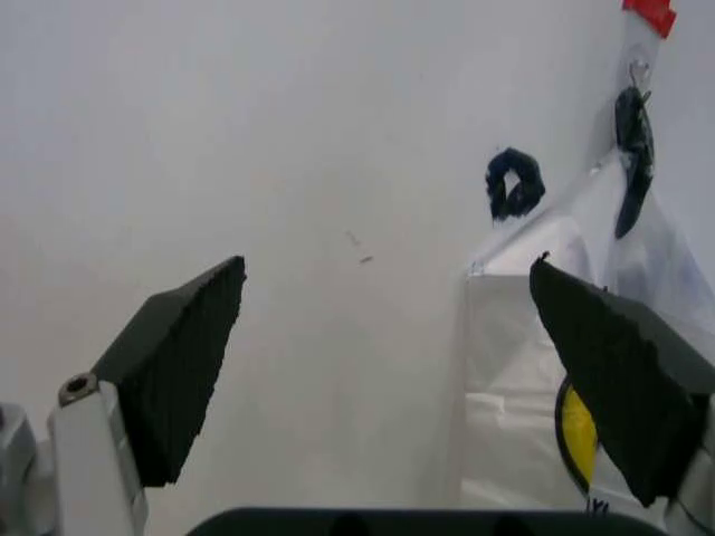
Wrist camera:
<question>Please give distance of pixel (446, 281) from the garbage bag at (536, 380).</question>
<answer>10.3 cm</answer>
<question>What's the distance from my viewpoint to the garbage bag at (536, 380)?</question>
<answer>32.1 cm</answer>
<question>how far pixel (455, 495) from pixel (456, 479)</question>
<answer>1.1 cm</answer>
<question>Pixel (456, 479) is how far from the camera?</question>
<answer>35.2 cm</answer>
